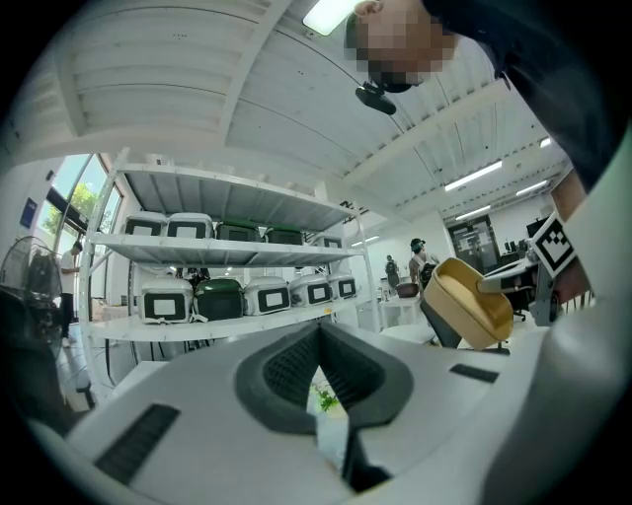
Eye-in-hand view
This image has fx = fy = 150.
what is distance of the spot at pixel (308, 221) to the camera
approx. 154.0 cm

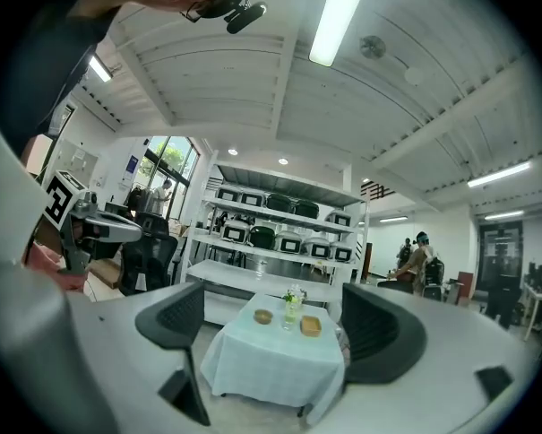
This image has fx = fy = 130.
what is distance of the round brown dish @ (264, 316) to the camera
approx. 70.3 cm

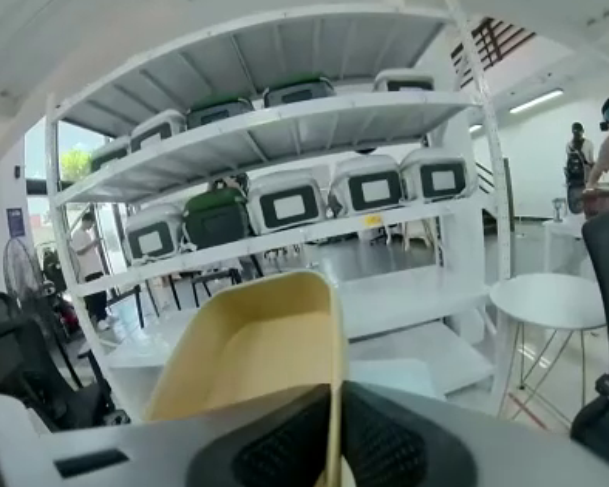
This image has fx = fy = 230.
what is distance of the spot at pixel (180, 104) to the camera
approx. 117.2 cm

